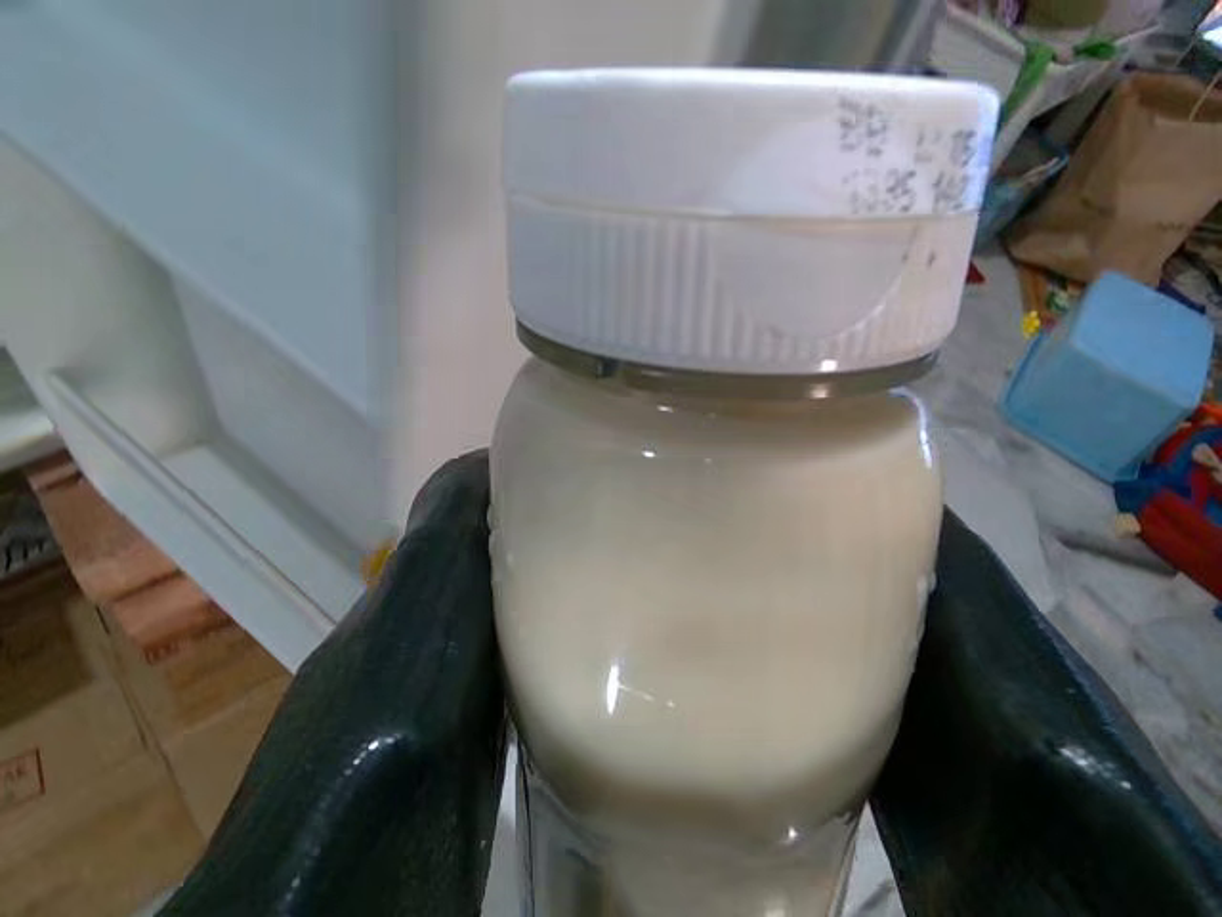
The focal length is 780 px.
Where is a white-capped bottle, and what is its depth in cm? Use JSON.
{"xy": [739, 243], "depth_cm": 5.6}
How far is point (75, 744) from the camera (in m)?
0.78
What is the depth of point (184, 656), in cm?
82.4
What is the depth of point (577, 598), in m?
0.06
